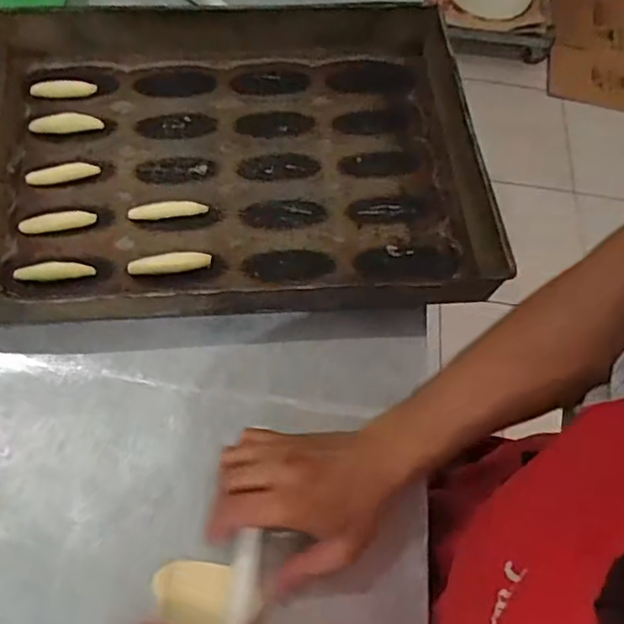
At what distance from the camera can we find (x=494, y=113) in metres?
1.90

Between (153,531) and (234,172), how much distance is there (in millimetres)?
373

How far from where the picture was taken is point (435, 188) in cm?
69.1

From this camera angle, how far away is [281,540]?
517mm

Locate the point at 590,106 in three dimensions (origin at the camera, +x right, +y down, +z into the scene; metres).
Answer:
(0.827, -0.619, 1.958)

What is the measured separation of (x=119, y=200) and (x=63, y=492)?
0.960ft

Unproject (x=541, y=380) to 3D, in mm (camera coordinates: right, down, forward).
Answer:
(159, 48, 458)

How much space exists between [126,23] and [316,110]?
0.23 m

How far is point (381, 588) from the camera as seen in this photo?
0.51 m

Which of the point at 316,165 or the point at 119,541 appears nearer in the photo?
the point at 119,541

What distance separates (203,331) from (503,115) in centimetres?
159.6

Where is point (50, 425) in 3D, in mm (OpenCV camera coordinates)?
(-231, 100, 525)

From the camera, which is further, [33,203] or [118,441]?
[33,203]

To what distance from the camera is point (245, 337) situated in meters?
0.59

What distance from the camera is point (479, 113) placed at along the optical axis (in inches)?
75.03

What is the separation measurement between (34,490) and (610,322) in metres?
0.46

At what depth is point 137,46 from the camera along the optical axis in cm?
68.6

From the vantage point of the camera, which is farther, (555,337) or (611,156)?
(611,156)

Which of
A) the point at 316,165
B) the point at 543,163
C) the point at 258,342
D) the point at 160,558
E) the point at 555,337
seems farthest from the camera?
the point at 543,163

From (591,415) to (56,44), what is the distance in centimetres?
64.4

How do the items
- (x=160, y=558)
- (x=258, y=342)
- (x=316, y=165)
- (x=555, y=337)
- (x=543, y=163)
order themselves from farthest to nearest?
1. (x=543, y=163)
2. (x=316, y=165)
3. (x=258, y=342)
4. (x=160, y=558)
5. (x=555, y=337)

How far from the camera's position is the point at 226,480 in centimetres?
47.6

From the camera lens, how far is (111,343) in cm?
56.3
